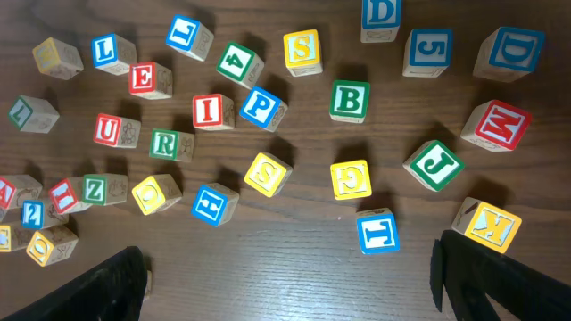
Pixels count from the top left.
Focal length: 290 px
The distance from the camera to pixel <417, 34> comes out to 22.8 centimetres.
The estimated depth of pixel <327, 232> from the camera is 27.2 centimetres.
In the comparison between pixel <317, 298> and pixel <46, 37>, the closer to the camera is pixel <317, 298>.
A string stretched from pixel <417, 34> to pixel <46, 37> would measure 42.1 centimetres.
Of pixel <85, 287> and pixel <508, 184>, the one in front from the camera's view is pixel <85, 287>.
In this image, the depth of pixel <374, 62> is roughly 26.4 centimetres.
The straight-line distance between pixel <85, 287> and pixel <317, 298> is 24.2 centimetres.
